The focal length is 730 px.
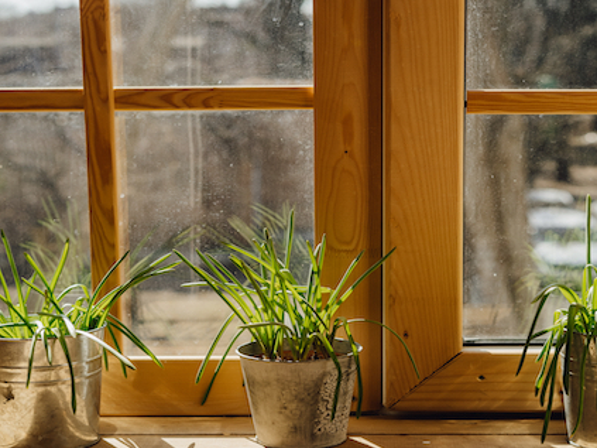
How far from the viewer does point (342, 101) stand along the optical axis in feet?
3.69

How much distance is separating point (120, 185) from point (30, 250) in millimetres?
185

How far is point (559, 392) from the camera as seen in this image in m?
1.10

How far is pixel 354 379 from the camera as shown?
1.08 meters

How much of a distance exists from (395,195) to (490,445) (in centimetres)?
39

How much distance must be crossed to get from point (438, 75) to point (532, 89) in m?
0.16

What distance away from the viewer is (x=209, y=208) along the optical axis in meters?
1.17

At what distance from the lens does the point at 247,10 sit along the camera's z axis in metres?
1.14

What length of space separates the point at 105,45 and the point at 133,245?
0.31 m

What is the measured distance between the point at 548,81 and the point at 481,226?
25 centimetres

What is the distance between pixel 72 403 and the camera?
0.98m

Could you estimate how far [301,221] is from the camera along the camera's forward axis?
1166 mm

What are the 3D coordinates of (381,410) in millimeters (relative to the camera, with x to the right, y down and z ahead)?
(135, 301, 1168)

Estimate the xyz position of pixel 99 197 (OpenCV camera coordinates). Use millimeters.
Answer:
(-313, -42, 1150)

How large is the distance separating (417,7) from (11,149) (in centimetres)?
68

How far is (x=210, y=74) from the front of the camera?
1.15 m

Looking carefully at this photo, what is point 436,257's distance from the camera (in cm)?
112

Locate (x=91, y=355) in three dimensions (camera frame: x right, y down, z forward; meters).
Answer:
(-0.29, 0.18, 1.02)
